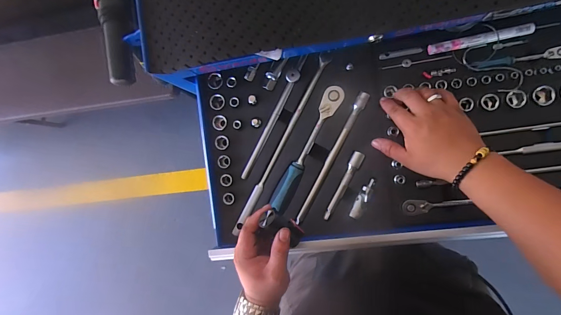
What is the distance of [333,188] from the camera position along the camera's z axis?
0.474 m

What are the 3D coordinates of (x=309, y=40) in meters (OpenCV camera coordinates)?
(0.040, -0.159, 0.396)

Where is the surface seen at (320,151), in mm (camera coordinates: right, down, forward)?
(66, -10, 478)

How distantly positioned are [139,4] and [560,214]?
59.1cm

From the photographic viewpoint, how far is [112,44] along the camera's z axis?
495 millimetres

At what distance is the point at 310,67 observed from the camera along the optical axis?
1.570 ft

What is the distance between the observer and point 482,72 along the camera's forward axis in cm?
42.2

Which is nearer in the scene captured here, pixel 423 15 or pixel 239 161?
pixel 423 15

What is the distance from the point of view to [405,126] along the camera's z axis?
393 mm

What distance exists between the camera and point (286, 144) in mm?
488

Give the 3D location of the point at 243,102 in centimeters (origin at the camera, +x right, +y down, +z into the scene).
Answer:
(-6.2, -9.3, 49.7)

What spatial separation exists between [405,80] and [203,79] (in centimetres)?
33.0

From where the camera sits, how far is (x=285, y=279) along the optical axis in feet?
1.283

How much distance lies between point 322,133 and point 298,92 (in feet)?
0.258

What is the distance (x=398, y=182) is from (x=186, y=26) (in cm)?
39.0

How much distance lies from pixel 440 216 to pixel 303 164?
23.0 cm

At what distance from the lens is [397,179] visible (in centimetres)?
44.7

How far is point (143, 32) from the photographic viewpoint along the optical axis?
17.49 inches

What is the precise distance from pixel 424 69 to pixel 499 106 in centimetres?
11.9

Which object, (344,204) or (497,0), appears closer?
(497,0)
